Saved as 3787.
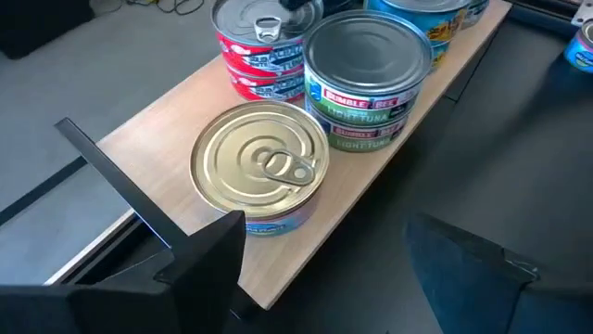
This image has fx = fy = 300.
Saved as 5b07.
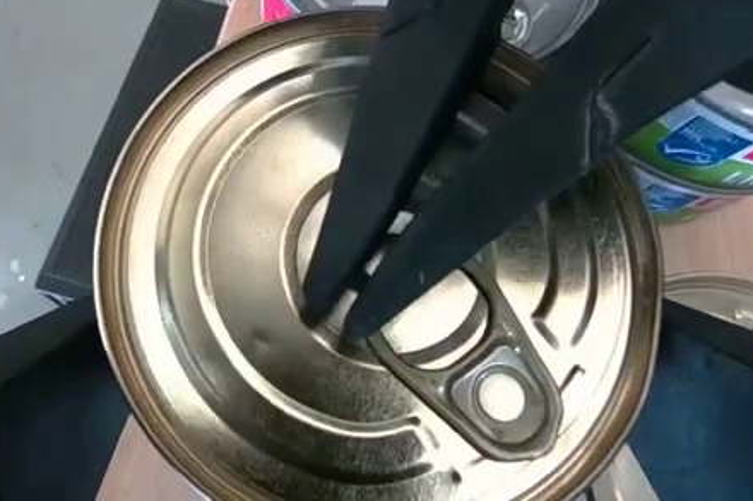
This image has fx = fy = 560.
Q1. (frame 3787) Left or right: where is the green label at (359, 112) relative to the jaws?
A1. right

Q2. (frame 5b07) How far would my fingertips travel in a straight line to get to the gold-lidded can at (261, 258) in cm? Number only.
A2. 3.2

